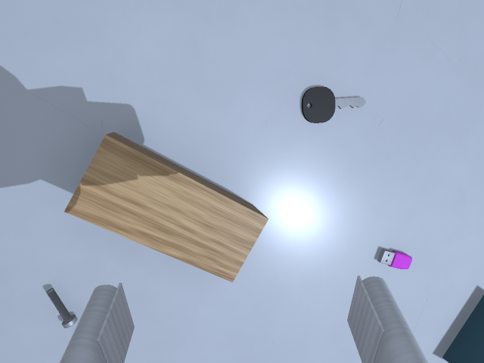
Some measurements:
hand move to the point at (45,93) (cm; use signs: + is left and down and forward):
(+11.8, -3.8, +12.9)
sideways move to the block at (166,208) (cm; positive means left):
+4.3
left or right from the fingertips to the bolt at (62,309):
left
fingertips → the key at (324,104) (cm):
18.0
